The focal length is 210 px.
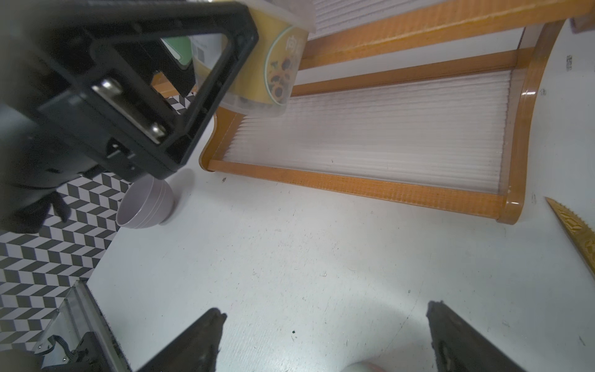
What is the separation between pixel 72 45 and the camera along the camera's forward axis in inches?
3.14

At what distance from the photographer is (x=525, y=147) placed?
18.4 cm

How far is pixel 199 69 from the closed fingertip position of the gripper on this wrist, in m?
0.138

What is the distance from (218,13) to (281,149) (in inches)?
10.48

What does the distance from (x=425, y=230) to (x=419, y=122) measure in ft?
0.441

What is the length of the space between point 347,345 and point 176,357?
0.194 m

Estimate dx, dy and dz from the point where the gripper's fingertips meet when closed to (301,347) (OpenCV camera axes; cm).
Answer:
(-1.5, 11.0, 13.7)

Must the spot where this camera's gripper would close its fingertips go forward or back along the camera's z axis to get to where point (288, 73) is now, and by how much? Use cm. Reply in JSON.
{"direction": "forward", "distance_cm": 4.3}

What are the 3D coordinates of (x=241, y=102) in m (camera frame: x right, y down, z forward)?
(-0.045, -0.055, 0.135)

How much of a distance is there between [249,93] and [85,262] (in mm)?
728

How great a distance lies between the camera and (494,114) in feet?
0.771

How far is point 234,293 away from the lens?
29.6cm

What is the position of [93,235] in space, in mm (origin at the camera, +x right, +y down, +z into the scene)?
(-577, 104, 549)

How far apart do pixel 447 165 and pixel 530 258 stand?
10.6 centimetres

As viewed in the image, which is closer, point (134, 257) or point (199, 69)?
point (199, 69)

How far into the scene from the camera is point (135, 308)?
37.6 centimetres

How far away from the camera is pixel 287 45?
0.125 metres

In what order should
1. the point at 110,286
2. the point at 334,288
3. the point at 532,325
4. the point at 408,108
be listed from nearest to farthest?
the point at 532,325 < the point at 334,288 < the point at 408,108 < the point at 110,286

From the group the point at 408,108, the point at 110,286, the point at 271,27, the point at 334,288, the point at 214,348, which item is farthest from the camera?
the point at 110,286

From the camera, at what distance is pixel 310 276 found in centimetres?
25.8

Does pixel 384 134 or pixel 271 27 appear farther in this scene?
pixel 384 134

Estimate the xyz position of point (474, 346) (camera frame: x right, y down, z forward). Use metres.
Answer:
(0.052, 0.045, 0.065)

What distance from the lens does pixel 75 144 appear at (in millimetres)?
100

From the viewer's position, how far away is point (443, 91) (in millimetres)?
273

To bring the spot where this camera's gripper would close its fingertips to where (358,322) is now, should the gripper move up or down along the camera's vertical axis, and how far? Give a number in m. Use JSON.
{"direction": "down", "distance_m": 0.075}

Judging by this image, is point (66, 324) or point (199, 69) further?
point (66, 324)

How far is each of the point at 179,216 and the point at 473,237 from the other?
0.482 metres
